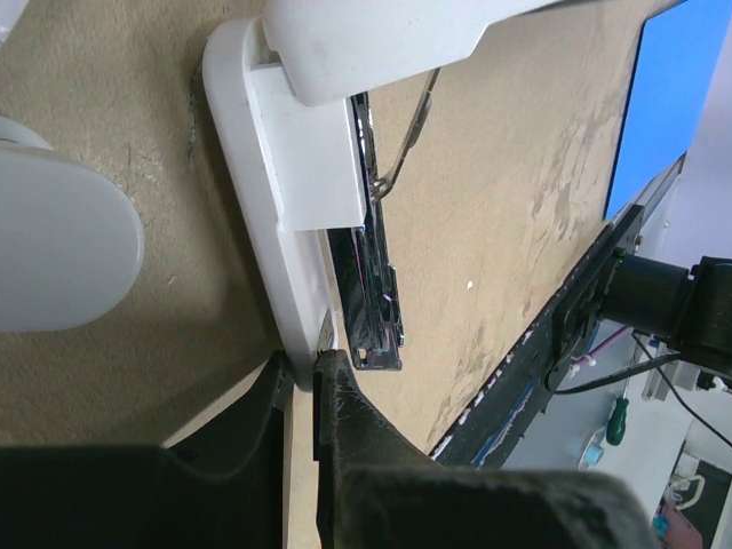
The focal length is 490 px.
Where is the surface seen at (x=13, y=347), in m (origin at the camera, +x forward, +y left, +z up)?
(0.093, 0.070, -0.014)

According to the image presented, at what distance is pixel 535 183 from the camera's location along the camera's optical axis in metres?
0.288

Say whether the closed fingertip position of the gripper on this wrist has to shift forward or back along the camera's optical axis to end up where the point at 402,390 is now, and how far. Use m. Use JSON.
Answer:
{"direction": "forward", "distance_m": 0.089}

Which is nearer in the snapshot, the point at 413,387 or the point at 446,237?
the point at 446,237

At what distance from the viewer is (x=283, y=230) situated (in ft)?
0.372

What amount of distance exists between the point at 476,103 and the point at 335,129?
127 millimetres

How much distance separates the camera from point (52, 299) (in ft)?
0.194

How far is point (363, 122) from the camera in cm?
10.5

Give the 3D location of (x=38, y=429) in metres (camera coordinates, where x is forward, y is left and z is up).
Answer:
(0.102, 0.071, -0.034)

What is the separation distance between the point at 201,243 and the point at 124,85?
40mm

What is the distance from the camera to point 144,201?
4.18 inches

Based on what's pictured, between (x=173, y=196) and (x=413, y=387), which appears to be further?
(x=413, y=387)

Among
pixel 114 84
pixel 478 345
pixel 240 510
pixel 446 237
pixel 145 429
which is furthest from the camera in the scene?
pixel 478 345

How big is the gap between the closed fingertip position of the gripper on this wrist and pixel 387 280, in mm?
34

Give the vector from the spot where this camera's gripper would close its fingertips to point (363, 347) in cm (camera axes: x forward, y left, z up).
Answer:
(-0.1, -1.5, 0.5)

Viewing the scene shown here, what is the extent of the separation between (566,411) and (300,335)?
50.1 cm

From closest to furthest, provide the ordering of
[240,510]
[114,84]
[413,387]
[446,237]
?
[240,510] → [114,84] → [446,237] → [413,387]

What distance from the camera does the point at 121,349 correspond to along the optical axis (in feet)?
0.369

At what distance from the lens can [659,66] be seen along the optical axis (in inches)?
15.86

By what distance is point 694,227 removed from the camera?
0.679 meters

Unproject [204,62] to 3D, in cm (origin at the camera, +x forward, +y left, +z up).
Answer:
(9.8, 3.3, 4.3)

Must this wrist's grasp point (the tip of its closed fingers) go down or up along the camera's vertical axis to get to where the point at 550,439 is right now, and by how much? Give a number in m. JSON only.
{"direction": "down", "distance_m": 0.149}

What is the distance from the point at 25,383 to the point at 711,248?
79.1 cm

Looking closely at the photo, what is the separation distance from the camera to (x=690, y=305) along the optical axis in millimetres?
401

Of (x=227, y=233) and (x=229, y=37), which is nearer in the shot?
(x=229, y=37)

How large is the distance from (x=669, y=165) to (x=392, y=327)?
1.856ft
